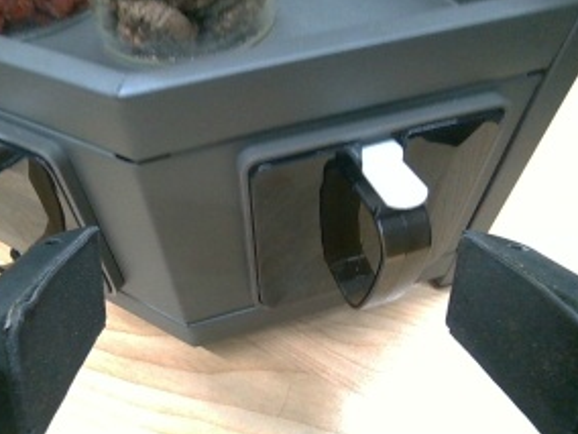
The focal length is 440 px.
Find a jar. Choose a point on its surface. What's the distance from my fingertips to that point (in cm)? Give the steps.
Where the fingertips would meet: at (272, 245), depth ≈ 11.2 cm
Jar: at (174, 17), depth ≈ 13.1 cm
Ahead = object depth - fingertip depth = 13.1 - 11.2 = 1.9 cm
Right of the fingertips ≈ -2.8 cm
Down from the fingertips ≈ -6.6 cm
Distance = sqrt(ahead^2 + right^2 + down^2) = sqrt(1.9^2 + (-2.8)^2 + (-6.6)^2) = 7.4 cm
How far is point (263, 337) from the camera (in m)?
0.222
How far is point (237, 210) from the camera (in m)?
0.140
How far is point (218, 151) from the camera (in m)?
0.120
